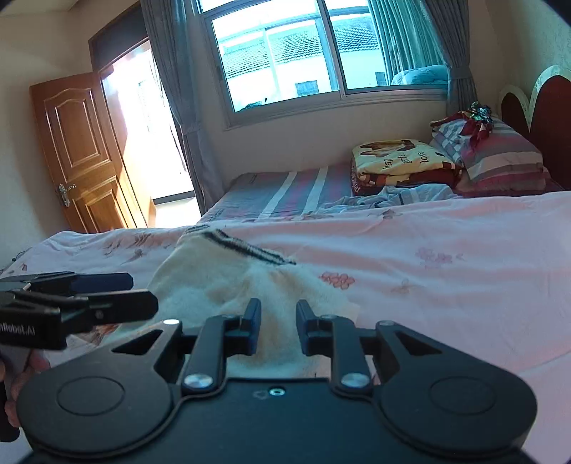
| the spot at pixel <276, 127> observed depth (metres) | 1.7 |
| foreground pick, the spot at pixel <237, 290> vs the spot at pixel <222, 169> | spot at pixel <237, 290> |
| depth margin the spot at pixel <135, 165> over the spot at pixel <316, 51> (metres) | 0.8 |
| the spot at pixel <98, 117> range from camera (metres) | 1.8 |
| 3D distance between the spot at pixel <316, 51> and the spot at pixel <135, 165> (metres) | 1.9 |
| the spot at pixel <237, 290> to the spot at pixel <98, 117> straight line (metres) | 2.5 |
